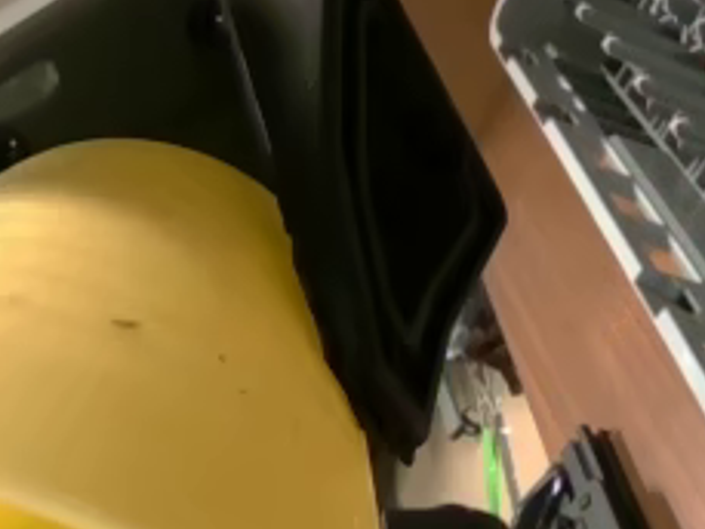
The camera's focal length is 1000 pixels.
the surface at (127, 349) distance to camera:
0.084 m
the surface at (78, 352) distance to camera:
0.080 m
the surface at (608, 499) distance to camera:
0.552 m
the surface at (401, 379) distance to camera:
0.115 m
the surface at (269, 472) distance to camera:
0.081 m
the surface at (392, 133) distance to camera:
0.149 m
